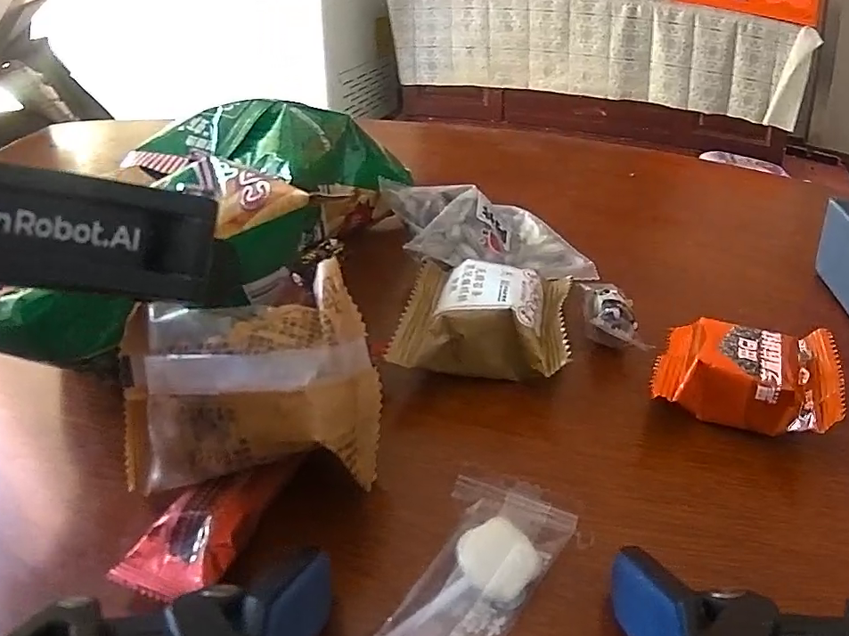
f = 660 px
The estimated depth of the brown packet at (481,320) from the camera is 21 cm.
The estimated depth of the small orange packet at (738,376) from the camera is 20 cm.
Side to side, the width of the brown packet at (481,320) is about 6 cm.
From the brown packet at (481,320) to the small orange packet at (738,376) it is 8 cm.
